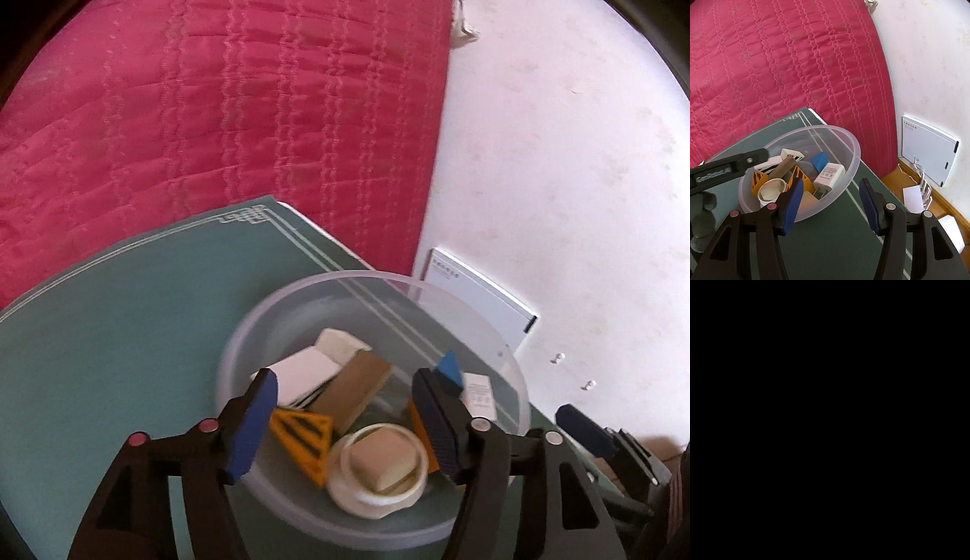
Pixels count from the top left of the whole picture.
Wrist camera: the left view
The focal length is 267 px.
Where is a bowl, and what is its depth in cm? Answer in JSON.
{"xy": [242, 341], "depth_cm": 17.5}
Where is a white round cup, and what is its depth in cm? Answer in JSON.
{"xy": [346, 487], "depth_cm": 12.3}
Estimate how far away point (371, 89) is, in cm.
43.1
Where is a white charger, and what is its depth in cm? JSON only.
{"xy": [479, 390], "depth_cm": 17.8}
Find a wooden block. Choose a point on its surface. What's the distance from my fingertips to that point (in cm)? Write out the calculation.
Where the fingertips would meet: pixel (345, 371), depth ≈ 13.1 cm
Wooden block: pixel (352, 394), depth ≈ 16.8 cm
Ahead = object depth - fingertip depth = 16.8 - 13.1 = 3.7 cm
Right of the fingertips ≈ 0.4 cm
Down from the fingertips ≈ 2.6 cm
Total distance = √(ahead² + right² + down²) = √(3.7² + 0.4² + 2.6²) = 4.5 cm
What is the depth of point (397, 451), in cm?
13.2
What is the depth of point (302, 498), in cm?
11.5
